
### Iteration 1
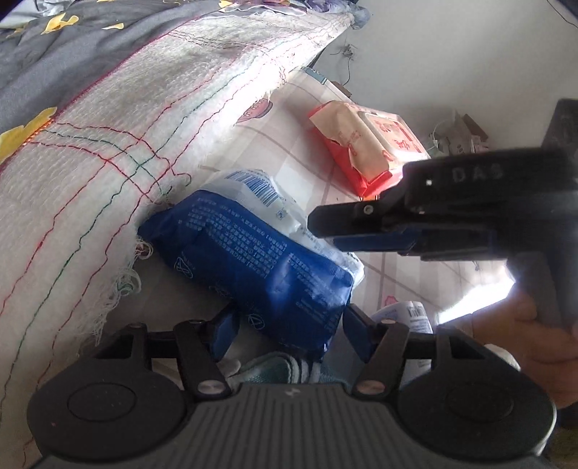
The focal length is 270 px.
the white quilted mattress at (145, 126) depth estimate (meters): 0.12
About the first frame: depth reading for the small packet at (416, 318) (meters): 0.17

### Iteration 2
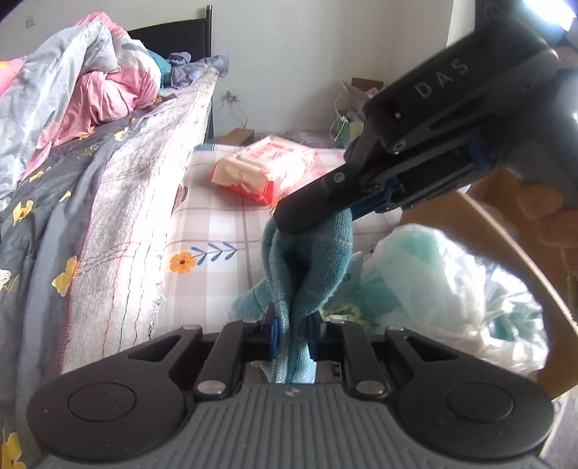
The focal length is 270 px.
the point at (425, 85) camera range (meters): 0.07
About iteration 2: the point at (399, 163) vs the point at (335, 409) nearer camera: point at (335, 409)
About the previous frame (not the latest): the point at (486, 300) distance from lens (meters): 0.33

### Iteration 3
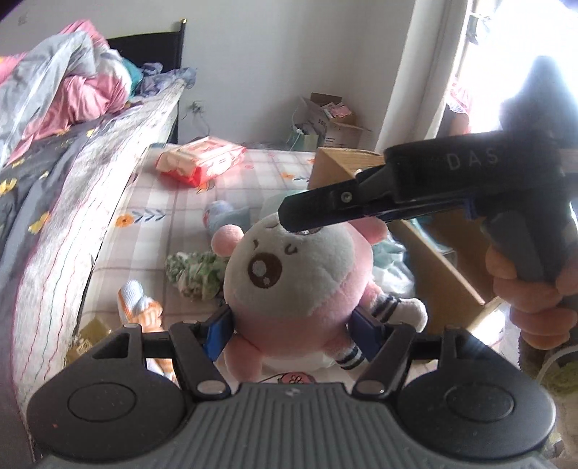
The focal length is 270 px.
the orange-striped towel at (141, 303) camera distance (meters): 0.25

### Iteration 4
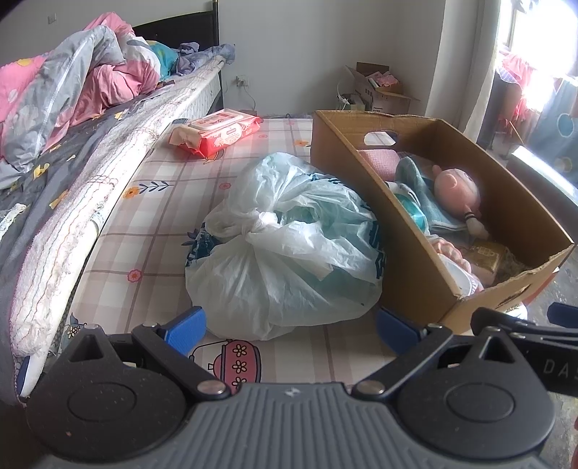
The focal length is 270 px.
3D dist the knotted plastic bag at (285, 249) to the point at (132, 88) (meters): 1.10
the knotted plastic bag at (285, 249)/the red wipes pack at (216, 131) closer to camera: knotted plastic bag
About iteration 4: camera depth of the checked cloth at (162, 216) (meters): 0.39
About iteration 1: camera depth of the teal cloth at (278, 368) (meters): 0.15
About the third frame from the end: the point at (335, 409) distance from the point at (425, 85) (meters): 0.10
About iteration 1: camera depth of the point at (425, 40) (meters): 1.11
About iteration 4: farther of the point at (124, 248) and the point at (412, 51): point at (412, 51)
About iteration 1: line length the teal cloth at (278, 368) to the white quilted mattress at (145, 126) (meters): 0.16
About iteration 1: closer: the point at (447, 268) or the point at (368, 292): point at (368, 292)
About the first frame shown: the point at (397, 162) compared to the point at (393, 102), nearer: point at (397, 162)
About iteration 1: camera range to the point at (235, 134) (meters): 0.23
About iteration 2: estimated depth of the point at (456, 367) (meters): 0.06
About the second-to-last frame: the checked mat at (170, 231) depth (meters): 0.40
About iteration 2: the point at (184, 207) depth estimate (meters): 0.40
